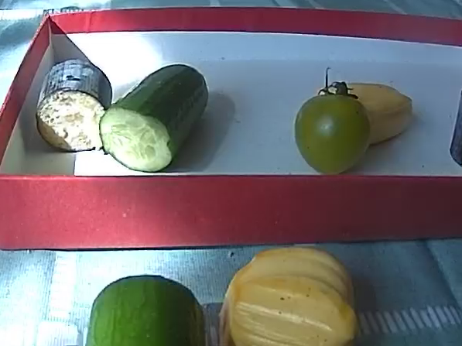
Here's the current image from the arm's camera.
Prompt: The cut cucumber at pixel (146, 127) stays put; if you carried the green tomato at pixel (330, 124) there, would you move it right or left across the image?
Response: left

Prompt: Would you say the cut cucumber is wider than 2 cm?
Response: yes

